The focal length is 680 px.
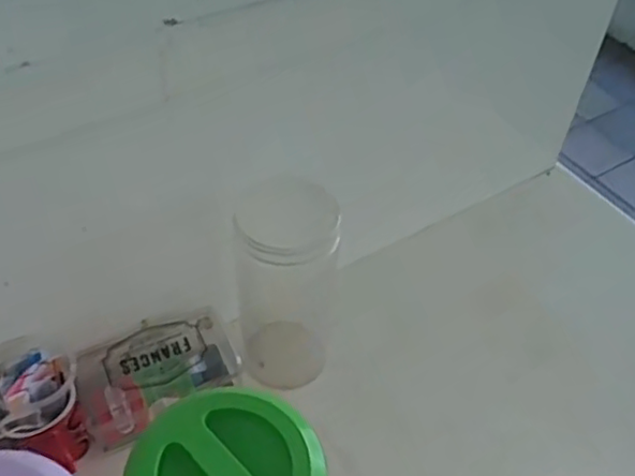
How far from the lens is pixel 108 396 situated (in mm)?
639

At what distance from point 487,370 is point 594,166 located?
161.2cm

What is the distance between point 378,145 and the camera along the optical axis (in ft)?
2.07

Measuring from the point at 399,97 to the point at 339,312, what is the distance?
9.46 inches

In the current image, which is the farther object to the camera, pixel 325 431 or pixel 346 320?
pixel 346 320

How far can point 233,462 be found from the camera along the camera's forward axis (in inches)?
18.54

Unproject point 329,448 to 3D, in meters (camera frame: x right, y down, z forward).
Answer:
(0.011, 0.196, 0.634)

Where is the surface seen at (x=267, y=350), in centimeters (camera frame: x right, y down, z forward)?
(-5.2, 11.7, 70.9)

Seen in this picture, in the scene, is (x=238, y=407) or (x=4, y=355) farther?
(x=4, y=355)

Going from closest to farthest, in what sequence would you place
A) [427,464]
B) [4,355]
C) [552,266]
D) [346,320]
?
[4,355]
[427,464]
[346,320]
[552,266]

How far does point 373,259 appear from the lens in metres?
0.80

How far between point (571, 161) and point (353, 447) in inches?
65.72

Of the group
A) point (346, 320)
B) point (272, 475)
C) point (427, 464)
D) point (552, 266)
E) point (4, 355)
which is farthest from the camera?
point (552, 266)

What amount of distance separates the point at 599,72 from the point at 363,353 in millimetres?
2025

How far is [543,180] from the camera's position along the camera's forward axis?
2.946ft

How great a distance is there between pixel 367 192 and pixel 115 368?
0.926 feet

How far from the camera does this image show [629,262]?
2.698 feet

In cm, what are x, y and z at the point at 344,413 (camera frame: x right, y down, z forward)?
(2.6, 16.9, 65.5)

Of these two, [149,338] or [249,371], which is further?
[249,371]

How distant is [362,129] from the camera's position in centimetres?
62.4

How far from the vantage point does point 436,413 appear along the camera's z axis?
66.5 cm

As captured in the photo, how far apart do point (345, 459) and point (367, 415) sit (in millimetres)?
49

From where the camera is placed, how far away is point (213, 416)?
0.49 metres
